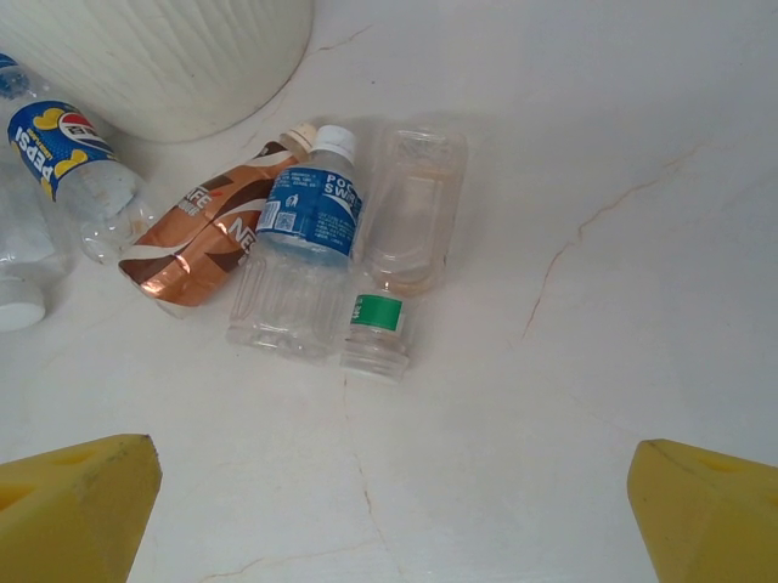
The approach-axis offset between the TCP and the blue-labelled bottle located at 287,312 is 0.22 m.
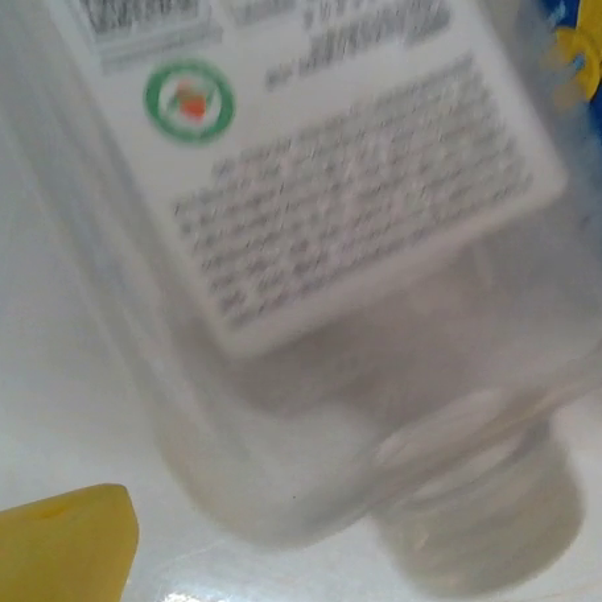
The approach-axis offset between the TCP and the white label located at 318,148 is 0.02 m.
